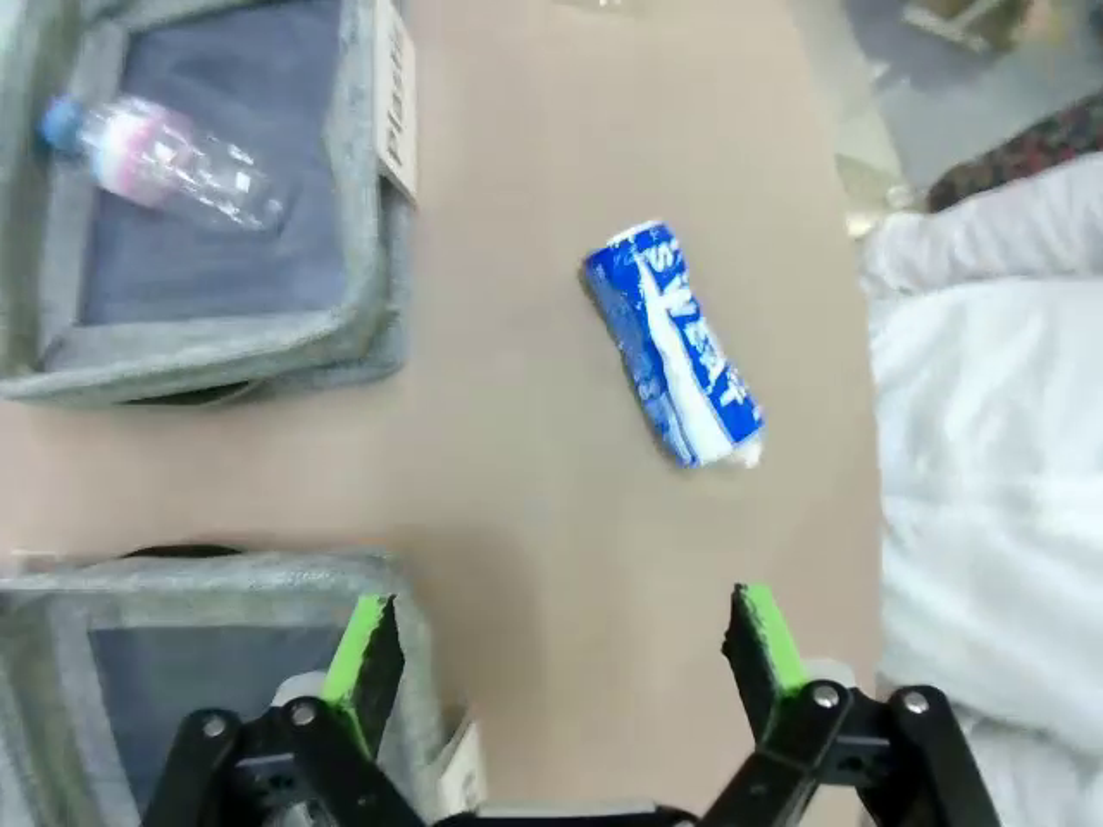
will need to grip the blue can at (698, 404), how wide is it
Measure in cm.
5.1
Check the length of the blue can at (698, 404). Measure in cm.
12.7
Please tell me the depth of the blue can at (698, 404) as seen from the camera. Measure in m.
0.306
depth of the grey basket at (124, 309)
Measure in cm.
28.3
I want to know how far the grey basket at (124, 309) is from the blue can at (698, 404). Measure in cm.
31.6
